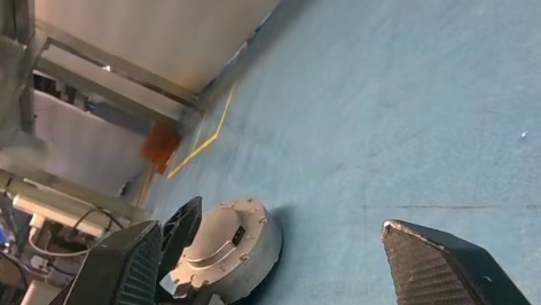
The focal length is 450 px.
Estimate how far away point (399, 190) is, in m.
0.265
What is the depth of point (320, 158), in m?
0.374
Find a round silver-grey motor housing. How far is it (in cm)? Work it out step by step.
Pixel: (234, 249)
Edge pixels: (211, 288), (260, 202)
Size in pixels = √((260 − 211)² + (288 − 202)²) = 99 px
Physical size ≈ 8.4 cm
Distance = focal length × physical size ÷ size in pixels = 450 × 8.4 ÷ 99 = 38.2 cm
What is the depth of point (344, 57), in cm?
41.8
